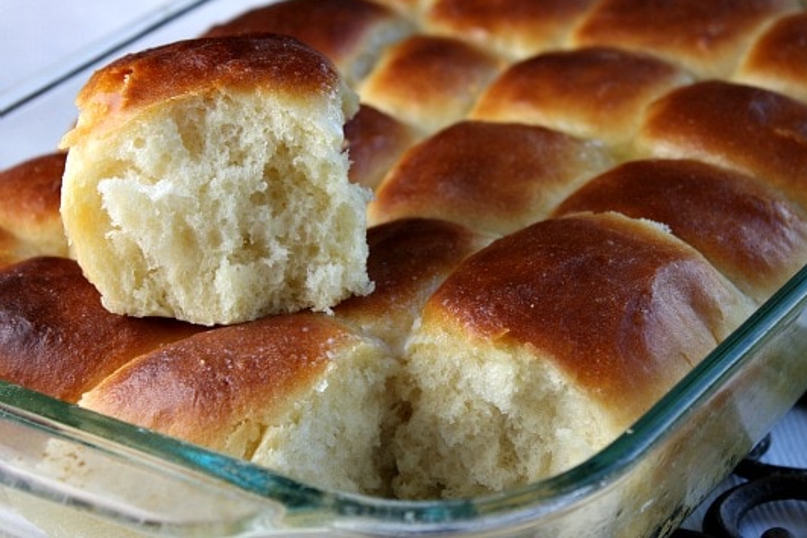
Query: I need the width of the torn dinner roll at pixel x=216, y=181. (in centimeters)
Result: ~6.2 cm
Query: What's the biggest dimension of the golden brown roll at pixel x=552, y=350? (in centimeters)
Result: ~7.1 cm
